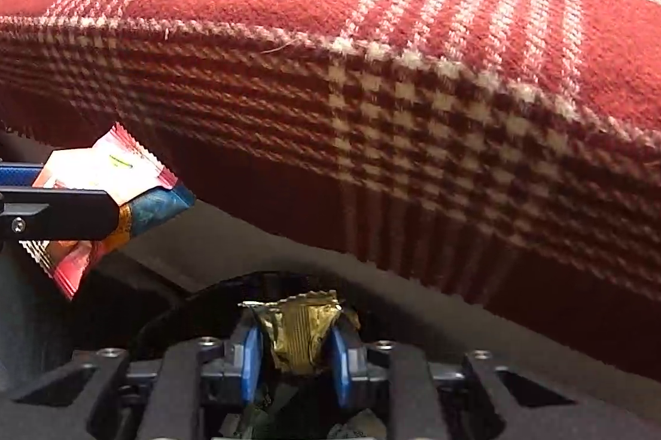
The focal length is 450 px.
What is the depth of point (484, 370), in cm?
8.0
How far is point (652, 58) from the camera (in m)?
0.12
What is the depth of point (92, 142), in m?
0.32
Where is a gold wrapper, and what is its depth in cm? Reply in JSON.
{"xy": [298, 324], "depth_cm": 12.7}
